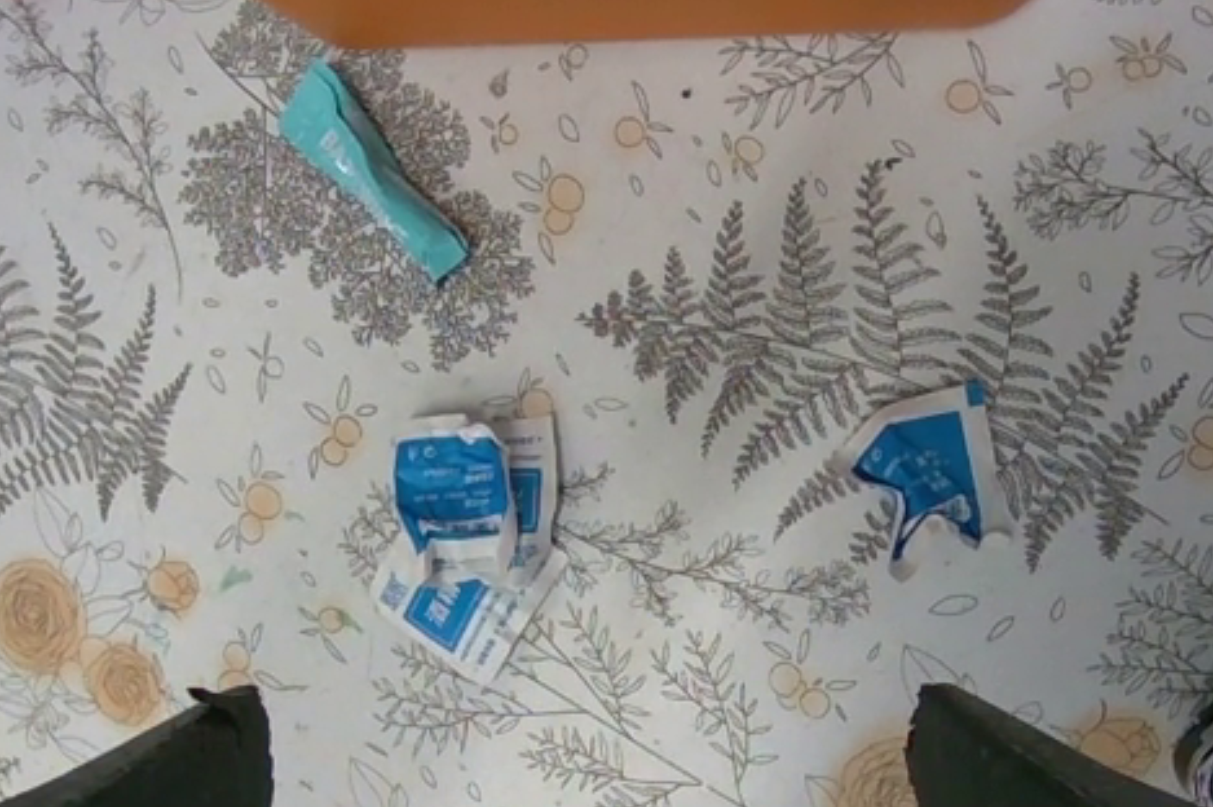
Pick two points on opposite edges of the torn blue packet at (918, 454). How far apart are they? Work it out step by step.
Real size ≈ 3.6 cm
Endpoints: (900, 401), (945, 528)
Apparent size = √((945 - 900)² + (528 - 401)²) = 135 px
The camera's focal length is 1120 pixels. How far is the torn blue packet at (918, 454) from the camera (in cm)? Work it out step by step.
Distance = focal length · real size / apparent size = 1120 · 3.6 / 135 = 29.9 cm
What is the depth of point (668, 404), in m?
0.315
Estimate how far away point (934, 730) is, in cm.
13.7
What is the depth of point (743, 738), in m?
0.319
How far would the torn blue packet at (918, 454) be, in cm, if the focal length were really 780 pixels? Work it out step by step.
Distance = focal length · real size / apparent size = 780 · 3.6 / 135 = 20.8 cm
